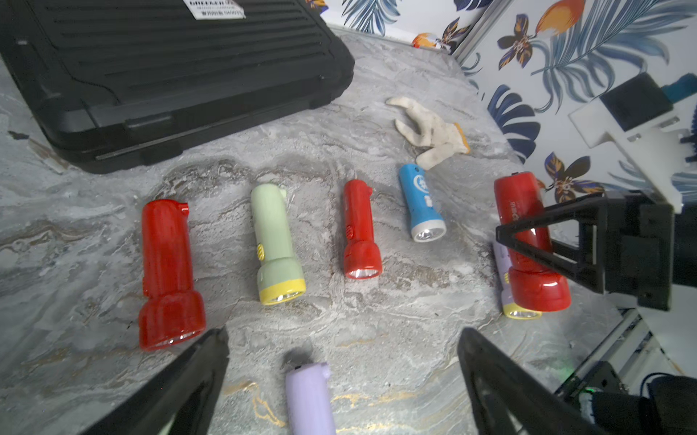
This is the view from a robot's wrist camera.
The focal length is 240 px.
Of the purple flashlight seen at <307, 395> and the spot at <374, 94>, the camera is closer to the purple flashlight seen at <307, 395>.
The spot at <421, 156> sits 45.1 centimetres from the camera.
Taking depth into account, the purple flashlight seen at <307, 395> and the spot at <291, 87> are 31.7 centimetres apart.
